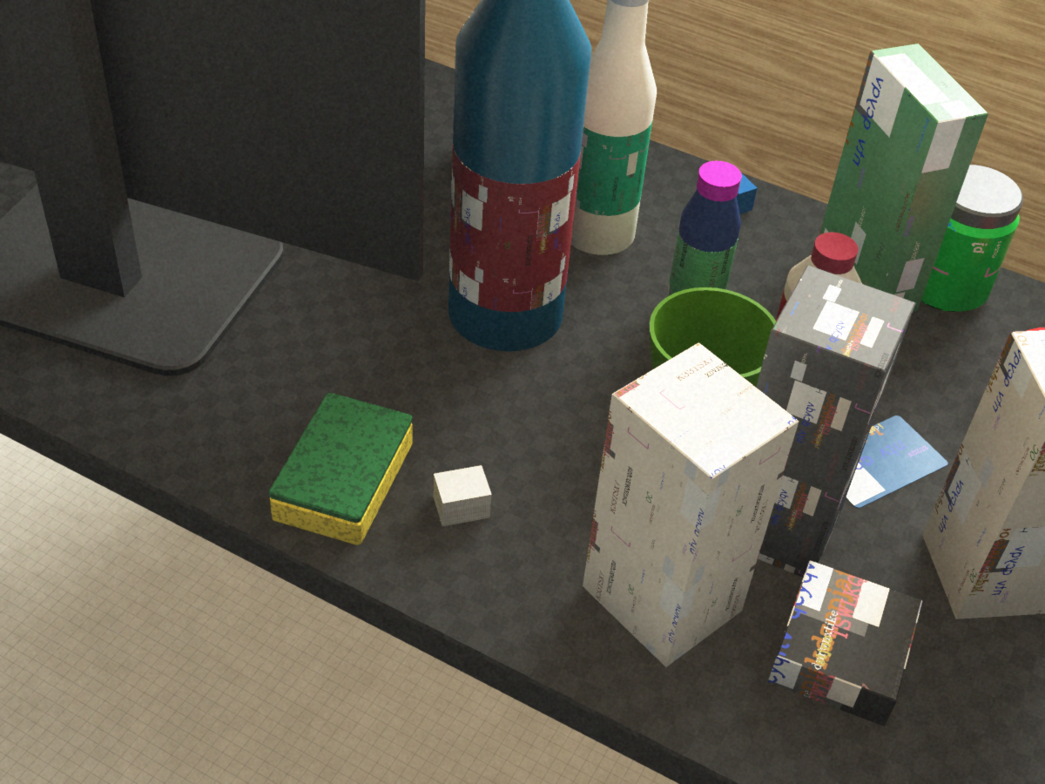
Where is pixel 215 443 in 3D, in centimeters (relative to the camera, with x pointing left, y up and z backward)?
(21.1, -3.6, -93.3)

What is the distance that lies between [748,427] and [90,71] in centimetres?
49.0

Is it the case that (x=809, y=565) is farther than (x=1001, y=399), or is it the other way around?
(x=809, y=565)

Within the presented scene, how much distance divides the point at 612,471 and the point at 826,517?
0.15 meters

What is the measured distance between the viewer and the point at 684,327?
0.97 metres

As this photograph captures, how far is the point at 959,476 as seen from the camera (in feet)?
2.80

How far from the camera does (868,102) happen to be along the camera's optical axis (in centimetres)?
100.3

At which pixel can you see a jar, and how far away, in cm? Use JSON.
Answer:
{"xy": [974, 241], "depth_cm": 101.6}

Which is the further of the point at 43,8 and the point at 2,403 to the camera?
the point at 2,403

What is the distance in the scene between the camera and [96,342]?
0.98 m

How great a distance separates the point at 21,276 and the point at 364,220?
294mm

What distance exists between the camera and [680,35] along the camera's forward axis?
1.49 m

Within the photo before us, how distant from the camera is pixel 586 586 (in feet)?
2.83

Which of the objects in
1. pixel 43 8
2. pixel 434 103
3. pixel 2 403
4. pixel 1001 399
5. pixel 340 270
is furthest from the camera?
pixel 434 103

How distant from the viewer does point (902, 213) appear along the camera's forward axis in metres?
0.99

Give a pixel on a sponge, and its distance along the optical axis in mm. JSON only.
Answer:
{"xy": [341, 469], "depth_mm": 885}

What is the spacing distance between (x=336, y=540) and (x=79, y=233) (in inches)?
12.11

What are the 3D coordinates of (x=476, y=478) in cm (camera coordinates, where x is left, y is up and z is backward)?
(3.0, -5.7, -89.3)

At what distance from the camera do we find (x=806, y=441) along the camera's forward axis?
803mm
